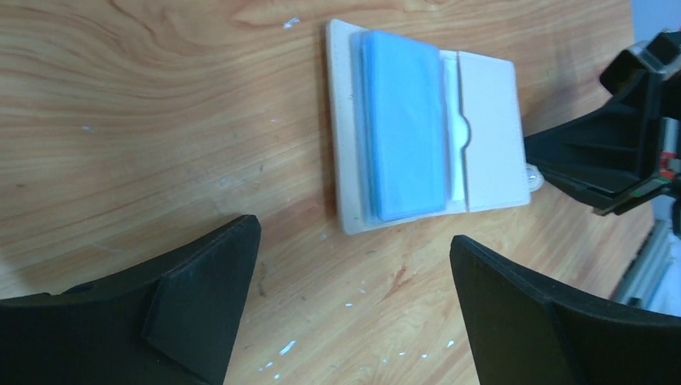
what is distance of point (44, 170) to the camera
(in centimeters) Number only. 11.5
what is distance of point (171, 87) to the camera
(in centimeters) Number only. 13.6
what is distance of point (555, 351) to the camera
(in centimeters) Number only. 7.1
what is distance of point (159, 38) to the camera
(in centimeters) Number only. 13.3
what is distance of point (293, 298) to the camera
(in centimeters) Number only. 16.7
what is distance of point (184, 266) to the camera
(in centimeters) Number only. 10.0
